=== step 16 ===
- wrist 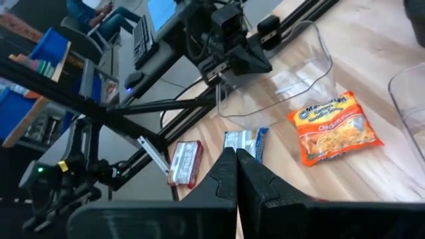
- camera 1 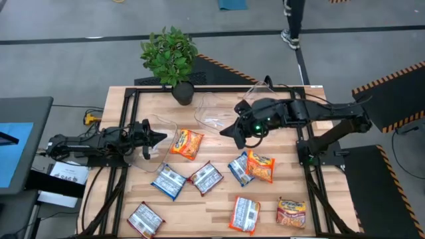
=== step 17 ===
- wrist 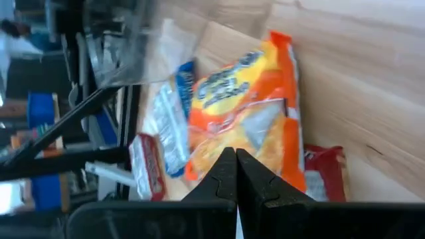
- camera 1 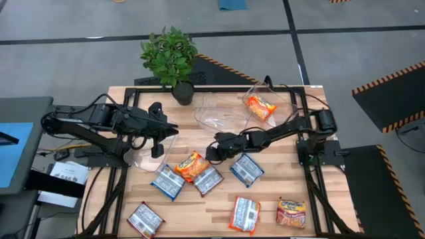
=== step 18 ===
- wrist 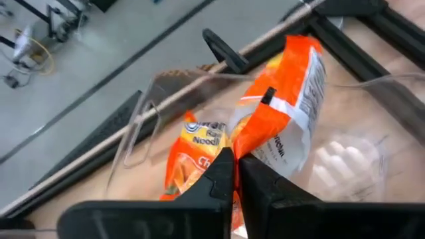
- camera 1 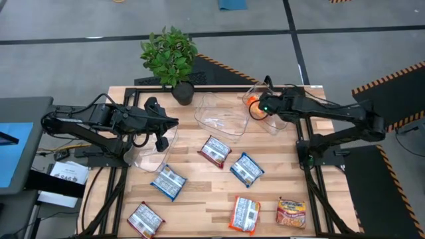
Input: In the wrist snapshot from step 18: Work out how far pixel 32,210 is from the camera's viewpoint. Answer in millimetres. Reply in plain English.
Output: I'd estimate 390 millimetres.
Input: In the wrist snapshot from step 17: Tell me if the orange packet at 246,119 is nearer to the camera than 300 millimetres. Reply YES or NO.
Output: YES
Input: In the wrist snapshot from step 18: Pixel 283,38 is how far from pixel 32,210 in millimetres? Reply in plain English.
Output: Straight line: 518 millimetres.
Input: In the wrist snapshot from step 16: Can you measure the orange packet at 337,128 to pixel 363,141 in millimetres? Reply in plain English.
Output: Estimated: 48 millimetres.
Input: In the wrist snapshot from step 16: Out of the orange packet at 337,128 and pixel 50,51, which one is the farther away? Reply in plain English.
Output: I'd go with pixel 50,51.
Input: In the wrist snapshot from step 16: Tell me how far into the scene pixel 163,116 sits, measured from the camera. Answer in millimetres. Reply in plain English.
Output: The camera is 805 millimetres from pixel 163,116.
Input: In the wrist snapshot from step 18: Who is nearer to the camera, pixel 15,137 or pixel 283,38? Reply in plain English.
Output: That would be pixel 283,38.
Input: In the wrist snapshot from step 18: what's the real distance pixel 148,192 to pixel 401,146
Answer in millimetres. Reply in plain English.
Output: Just about 312 millimetres.
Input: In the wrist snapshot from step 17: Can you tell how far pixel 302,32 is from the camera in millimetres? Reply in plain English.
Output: Looks like 158 millimetres.
